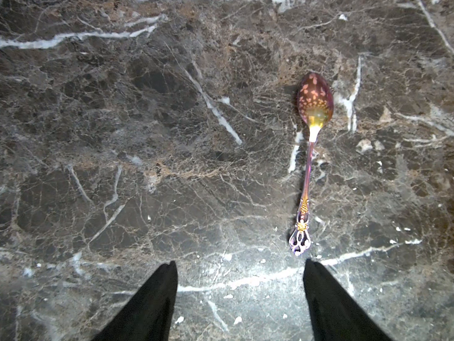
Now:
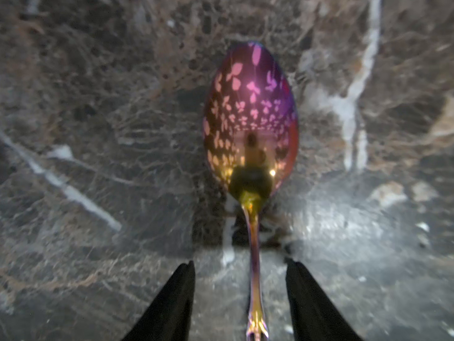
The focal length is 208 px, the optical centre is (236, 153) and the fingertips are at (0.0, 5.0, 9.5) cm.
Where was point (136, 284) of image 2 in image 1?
[239, 178]
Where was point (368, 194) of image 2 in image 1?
[357, 143]
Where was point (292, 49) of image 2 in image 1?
[330, 79]
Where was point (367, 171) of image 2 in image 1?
[356, 132]
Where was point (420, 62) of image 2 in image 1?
[374, 93]
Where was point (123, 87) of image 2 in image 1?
[262, 78]
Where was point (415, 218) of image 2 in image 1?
[376, 158]
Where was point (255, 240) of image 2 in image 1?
[310, 153]
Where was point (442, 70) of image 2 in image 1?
[381, 97]
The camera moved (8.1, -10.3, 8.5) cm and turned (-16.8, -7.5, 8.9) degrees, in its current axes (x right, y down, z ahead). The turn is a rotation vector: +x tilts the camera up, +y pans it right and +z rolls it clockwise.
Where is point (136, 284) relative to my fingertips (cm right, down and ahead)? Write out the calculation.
Match in image 1: (239, 178)
Lens distortion: small
With the camera's turn undone = (239, 178) rotated by (16.8, 7.5, -8.9) degrees = (266, 114)
Disparity in y = 114 - 284 = -170 px
Pixels from centre = 114 - 153 = -39 px
Depth = (focal length * move down - pixels from centre * move ahead) / disparity = (208 * (-10.3) - (-39) * 8.5) / (-170) = (-2142.4 - (-331.5)) / (-170) = -1810.9 / (-170) = 10.7 cm
Right of the camera ~ -5.1 cm
Down from the camera ~ 6.3 cm
Offset = (right, down, depth) - fingertips = (-5.1, 6.3, 10.7) - (0.0, 5.0, 9.5) = (-5.1, 1.3, 1.2) cm
Between the fingers? no
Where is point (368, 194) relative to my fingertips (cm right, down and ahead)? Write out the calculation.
Match in image 1: (357, 143)
Lens distortion: small
With the camera's turn undone = (357, 143) rotated by (16.8, 7.5, -8.9) degrees = (400, 50)
Disparity in y = 50 - 194 = -144 px
Pixels from centre = 50 - 153 = -103 px
Depth = (focal length * move down - pixels from centre * move ahead) / disparity = (208 * (-10.3) - (-103) * 8.5) / (-144) = (-2142.4 - (-875.5)) / (-144) = -1266.9 / (-144) = 8.8 cm
Right of the camera = (x - centre x) * depth / focal length = (368 - 236) * 8.8 / 208 = 5.6 cm
Down from the camera = (y - centre y) * depth / focal length = (194 - 153) * 8.8 / 208 = 1.7 cm
Offset = (right, down, depth) - fingertips = (5.6, 1.7, 8.8) - (0.0, 5.0, 9.5) = (5.6, -3.3, -0.7) cm
Between the fingers? no
